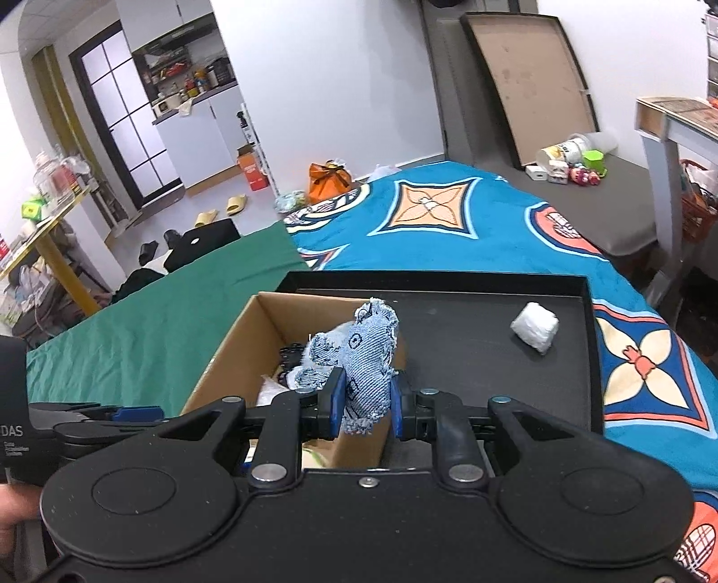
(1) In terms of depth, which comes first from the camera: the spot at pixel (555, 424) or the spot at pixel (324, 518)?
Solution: the spot at pixel (324, 518)
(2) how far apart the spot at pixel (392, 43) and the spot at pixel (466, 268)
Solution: 1.41 metres
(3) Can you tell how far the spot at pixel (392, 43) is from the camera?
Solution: 1.25 metres
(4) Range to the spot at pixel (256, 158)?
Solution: 1.96 metres
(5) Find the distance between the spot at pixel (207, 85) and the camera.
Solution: 2.19 metres
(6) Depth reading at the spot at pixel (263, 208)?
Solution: 1.83 metres
